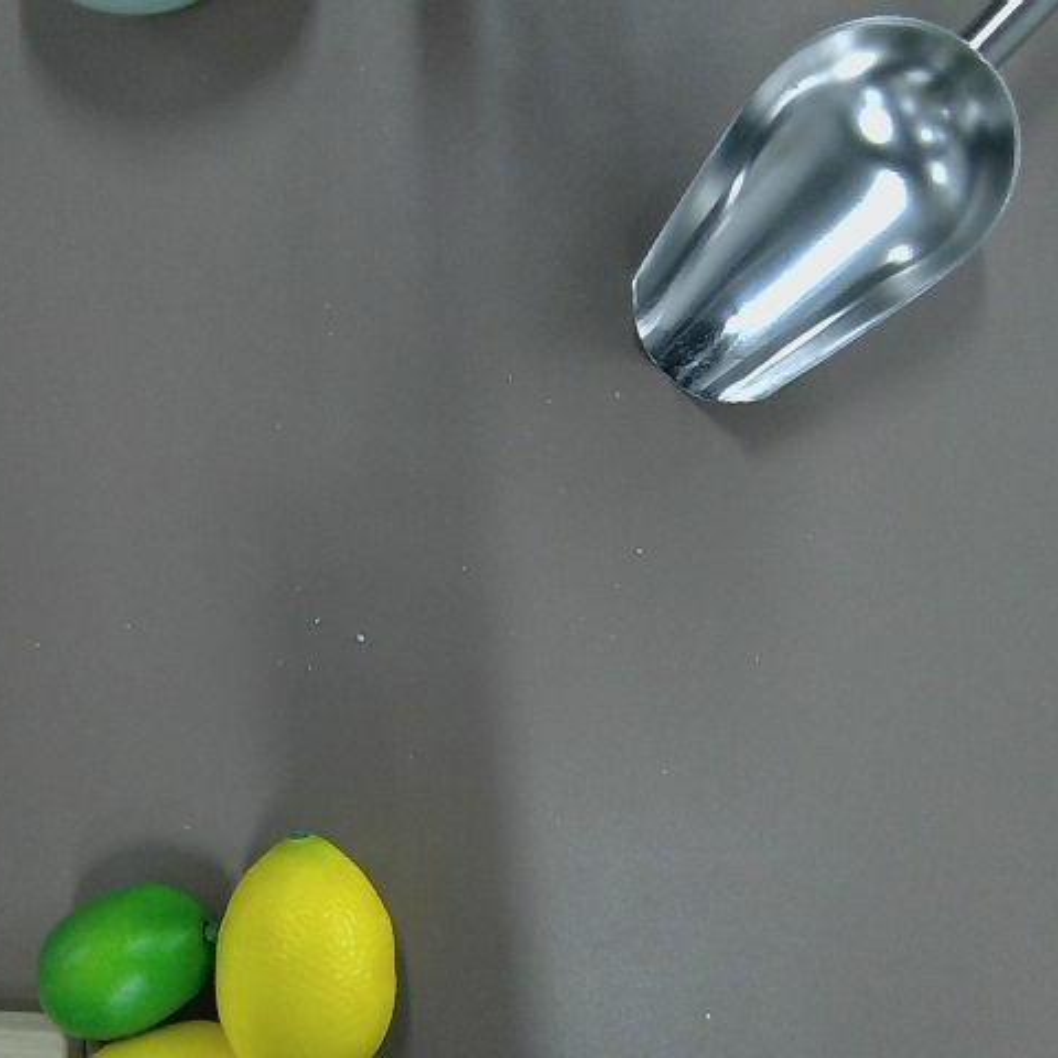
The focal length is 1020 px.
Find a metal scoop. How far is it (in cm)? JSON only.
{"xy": [862, 175], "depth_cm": 37.5}
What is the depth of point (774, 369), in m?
0.385
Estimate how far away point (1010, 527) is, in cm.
39.0
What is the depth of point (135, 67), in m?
0.446
